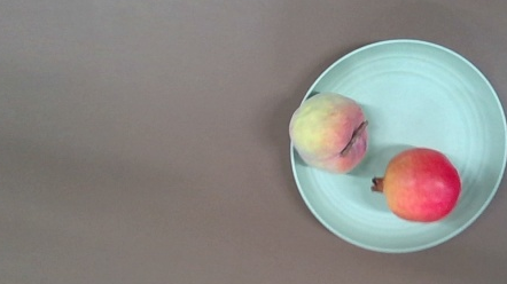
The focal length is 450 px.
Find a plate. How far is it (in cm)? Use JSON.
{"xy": [423, 96], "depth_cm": 47.1}
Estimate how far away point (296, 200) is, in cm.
50.7
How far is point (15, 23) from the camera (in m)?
0.471
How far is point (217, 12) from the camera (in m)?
0.461
